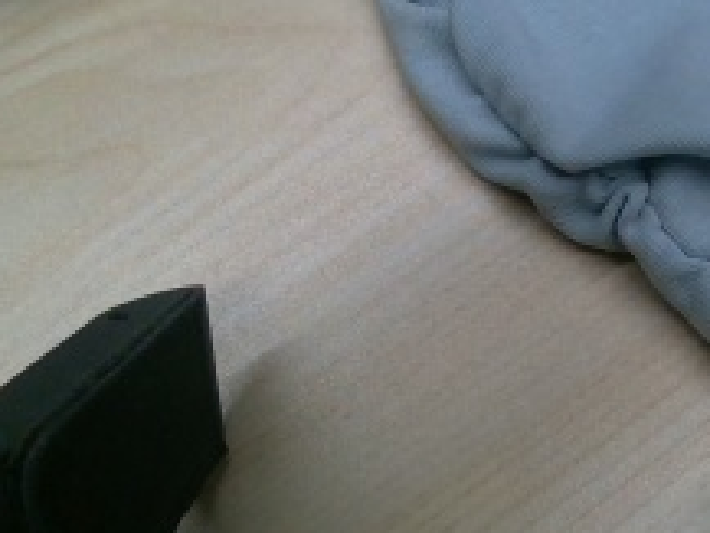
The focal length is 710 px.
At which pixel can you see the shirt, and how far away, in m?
[675, 237], 0.088 m

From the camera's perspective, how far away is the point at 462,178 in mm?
109

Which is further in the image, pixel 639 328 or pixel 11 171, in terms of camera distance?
pixel 11 171

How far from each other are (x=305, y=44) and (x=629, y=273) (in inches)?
2.66

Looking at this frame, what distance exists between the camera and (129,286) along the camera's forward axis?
0.113 m

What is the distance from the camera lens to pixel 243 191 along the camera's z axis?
11.6 centimetres

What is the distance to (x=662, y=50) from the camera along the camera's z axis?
0.321 ft

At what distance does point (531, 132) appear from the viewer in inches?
3.70

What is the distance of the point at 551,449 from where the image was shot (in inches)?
3.68

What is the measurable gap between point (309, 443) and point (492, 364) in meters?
0.028

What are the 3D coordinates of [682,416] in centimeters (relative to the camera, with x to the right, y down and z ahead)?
(4.5, 2.1, 9.2)

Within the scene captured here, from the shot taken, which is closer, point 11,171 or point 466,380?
point 466,380

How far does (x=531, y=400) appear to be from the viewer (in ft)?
0.316

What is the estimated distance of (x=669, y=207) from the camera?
8.9 centimetres

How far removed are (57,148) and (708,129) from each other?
0.100 meters

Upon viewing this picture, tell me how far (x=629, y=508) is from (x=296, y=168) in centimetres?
7.1

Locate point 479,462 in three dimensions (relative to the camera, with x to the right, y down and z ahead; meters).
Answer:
(0.017, 0.027, 0.095)
